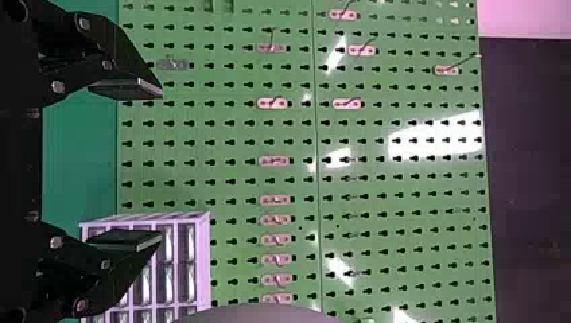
[request] How far from the camera would you say the point at (342,170) is?
[reply] 770 mm
[request] Estimate how far from the lens the point at (160,172) is.
[reply] 712 mm
[request] Tell me how far into the scene the point at (115,109) sits, measured from the camera.
[reply] 698 mm
[request] What's the range from the camera to the point at (368,102)?
[reply] 789 mm
